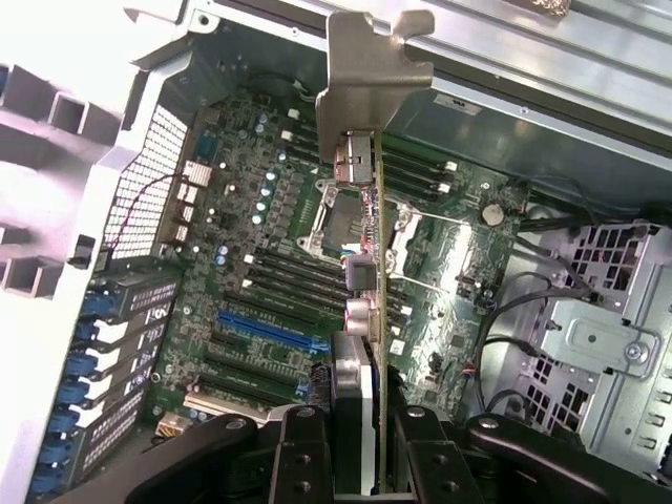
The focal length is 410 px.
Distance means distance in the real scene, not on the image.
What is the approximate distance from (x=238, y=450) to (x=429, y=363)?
31.9cm

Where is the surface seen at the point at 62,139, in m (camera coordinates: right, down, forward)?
(-0.259, -0.112, 0.388)

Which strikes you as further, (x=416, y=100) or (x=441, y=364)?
(x=441, y=364)

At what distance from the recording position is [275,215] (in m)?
0.380

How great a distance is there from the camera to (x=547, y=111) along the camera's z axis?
234 millimetres

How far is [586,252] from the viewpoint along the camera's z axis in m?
0.378

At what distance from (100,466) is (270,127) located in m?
0.312

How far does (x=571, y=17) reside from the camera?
15.72 inches

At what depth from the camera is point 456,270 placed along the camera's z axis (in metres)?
0.384

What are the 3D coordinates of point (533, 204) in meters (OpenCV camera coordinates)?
(0.191, -0.051, 0.396)

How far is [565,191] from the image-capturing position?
0.375 m

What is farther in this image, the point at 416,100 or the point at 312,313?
the point at 312,313

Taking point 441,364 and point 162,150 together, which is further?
point 441,364

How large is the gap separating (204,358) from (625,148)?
36.3cm

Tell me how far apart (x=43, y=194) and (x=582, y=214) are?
0.516 meters

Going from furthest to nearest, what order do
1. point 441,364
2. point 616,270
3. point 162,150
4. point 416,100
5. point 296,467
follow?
point 441,364, point 616,270, point 162,150, point 416,100, point 296,467

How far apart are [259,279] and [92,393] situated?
6.17 inches

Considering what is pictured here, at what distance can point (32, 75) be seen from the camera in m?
0.365

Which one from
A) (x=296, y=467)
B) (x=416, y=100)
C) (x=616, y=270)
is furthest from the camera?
(x=616, y=270)

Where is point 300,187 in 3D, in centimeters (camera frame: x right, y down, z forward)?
(-3.1, -6.4, 37.9)

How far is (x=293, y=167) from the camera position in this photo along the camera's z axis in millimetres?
379

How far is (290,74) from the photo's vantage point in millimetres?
307

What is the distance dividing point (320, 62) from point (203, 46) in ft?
0.237
